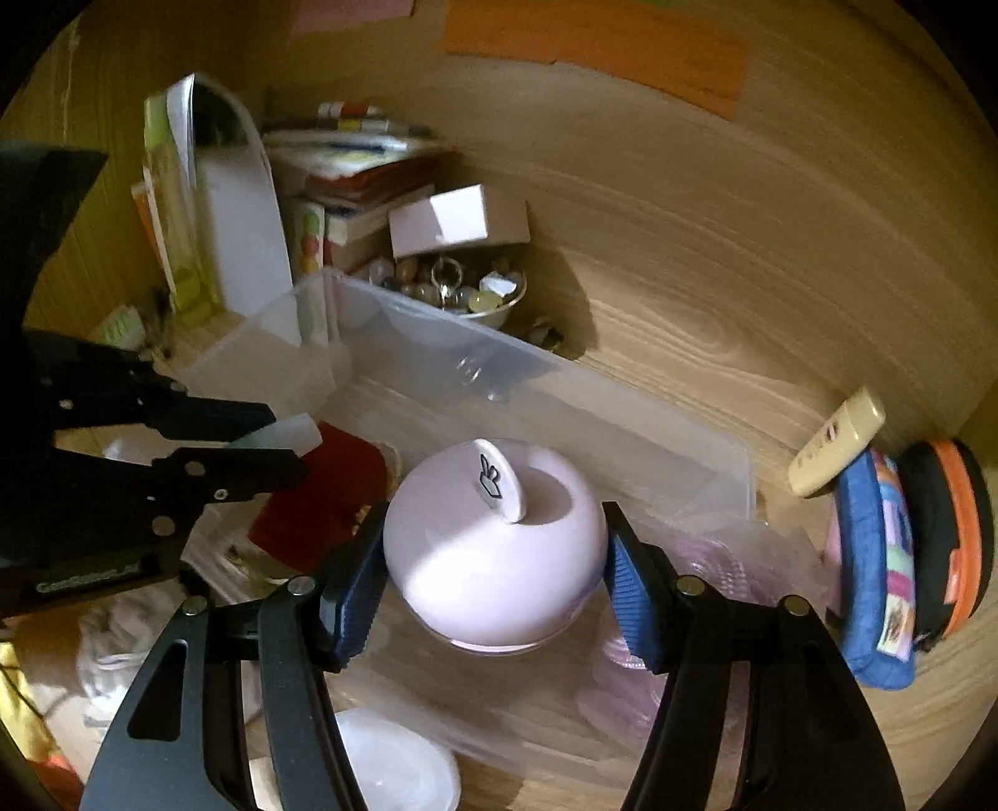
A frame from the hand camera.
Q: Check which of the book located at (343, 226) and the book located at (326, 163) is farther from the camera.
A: The book located at (343, 226).
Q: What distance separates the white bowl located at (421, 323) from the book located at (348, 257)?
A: 8.5 cm.
